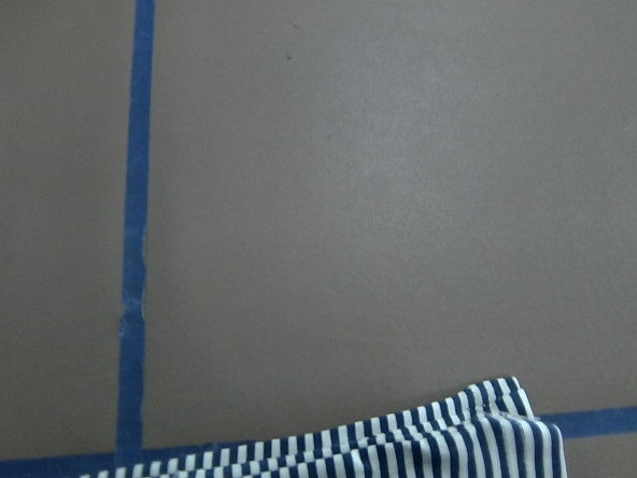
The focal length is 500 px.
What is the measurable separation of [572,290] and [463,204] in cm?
6.0

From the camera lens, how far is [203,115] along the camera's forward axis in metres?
0.239

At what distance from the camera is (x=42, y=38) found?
250 mm

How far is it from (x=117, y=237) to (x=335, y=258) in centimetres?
9.5

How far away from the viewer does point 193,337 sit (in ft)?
0.661

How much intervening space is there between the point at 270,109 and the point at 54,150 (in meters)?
0.102

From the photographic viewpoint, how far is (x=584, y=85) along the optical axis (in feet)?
0.852

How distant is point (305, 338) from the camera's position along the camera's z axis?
0.670 ft

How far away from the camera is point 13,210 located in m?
0.216

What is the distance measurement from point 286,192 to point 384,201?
0.148ft

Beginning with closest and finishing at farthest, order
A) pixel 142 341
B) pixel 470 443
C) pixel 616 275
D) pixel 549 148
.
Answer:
pixel 470 443 → pixel 142 341 → pixel 616 275 → pixel 549 148

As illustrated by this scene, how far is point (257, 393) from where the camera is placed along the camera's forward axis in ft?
0.641

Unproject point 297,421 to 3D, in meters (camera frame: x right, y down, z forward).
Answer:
(-0.008, 0.071, 0.193)

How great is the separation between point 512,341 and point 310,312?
0.086 metres

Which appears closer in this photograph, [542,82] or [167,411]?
[167,411]

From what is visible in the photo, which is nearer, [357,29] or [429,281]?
[429,281]

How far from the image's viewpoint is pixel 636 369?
0.207m

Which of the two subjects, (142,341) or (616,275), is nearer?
(142,341)

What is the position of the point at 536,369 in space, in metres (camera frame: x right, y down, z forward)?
(0.090, 0.054, 0.205)

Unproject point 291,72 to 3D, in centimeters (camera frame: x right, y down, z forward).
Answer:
(-1.4, -8.4, 25.2)

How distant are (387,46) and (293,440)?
197 mm

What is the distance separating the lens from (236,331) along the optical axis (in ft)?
0.668

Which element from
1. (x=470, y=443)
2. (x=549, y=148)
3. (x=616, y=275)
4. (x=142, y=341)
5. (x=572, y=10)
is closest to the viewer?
(x=470, y=443)
